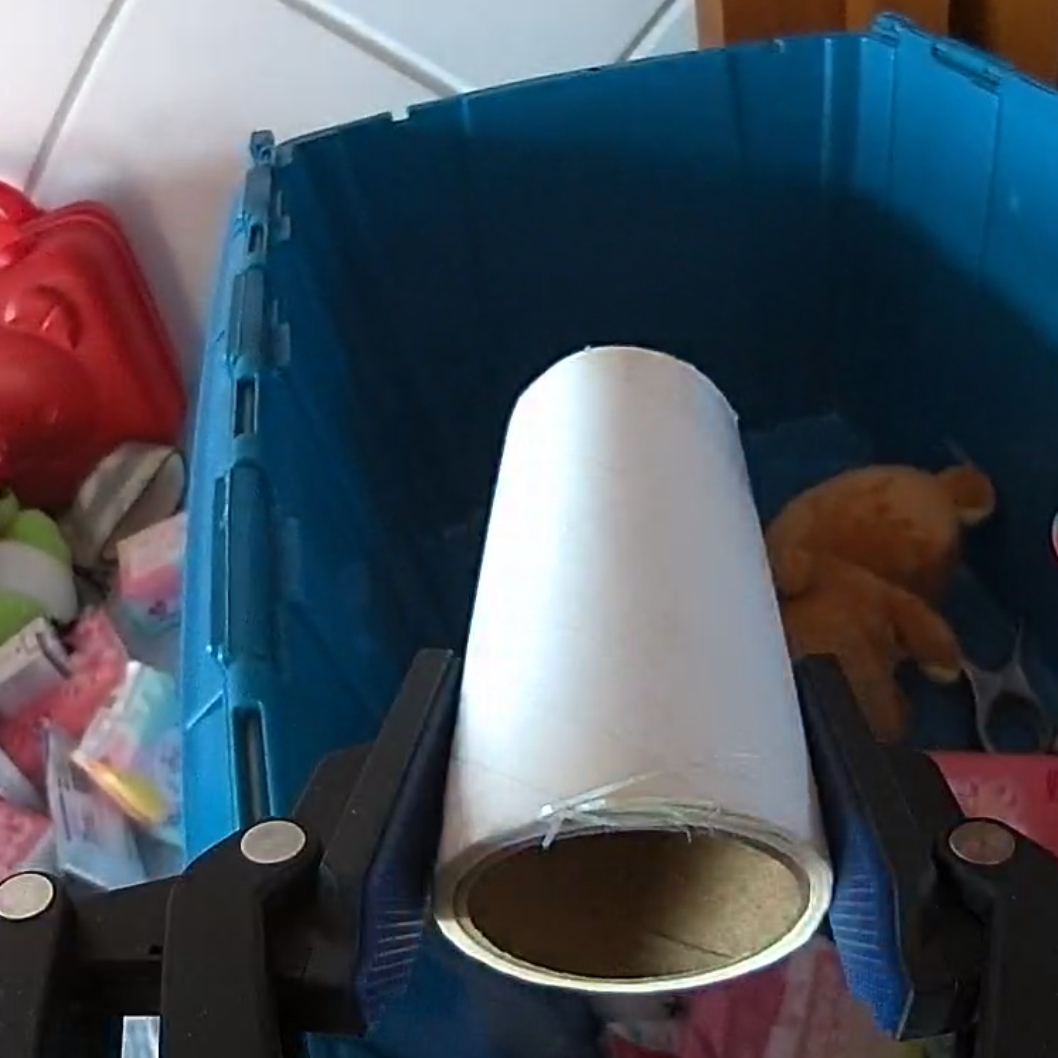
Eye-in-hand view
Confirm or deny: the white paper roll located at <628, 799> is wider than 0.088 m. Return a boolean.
false
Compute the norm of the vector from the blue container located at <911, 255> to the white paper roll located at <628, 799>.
0.505 m
